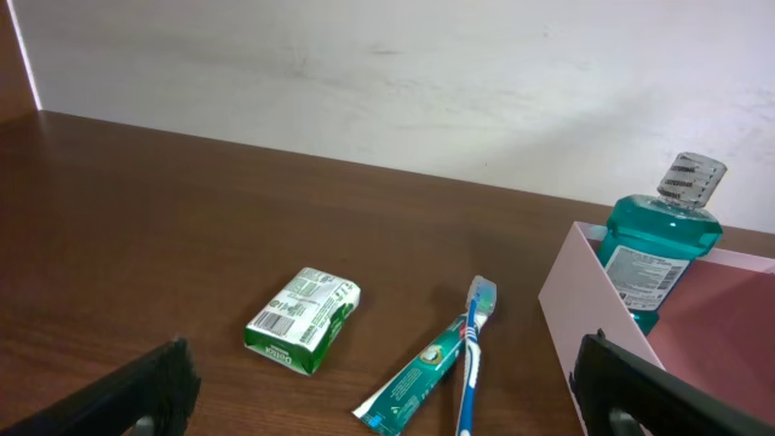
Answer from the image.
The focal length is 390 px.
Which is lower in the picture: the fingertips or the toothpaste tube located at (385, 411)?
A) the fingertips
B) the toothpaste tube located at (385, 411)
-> B
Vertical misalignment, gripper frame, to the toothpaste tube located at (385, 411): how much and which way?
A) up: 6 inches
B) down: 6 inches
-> B
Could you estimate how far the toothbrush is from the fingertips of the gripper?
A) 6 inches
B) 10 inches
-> B
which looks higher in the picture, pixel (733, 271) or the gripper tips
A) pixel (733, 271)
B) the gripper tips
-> A
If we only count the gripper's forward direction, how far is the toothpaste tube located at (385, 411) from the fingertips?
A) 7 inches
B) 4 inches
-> B
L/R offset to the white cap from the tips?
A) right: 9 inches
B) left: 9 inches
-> A
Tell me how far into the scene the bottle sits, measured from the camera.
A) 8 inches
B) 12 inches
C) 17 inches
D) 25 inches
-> B
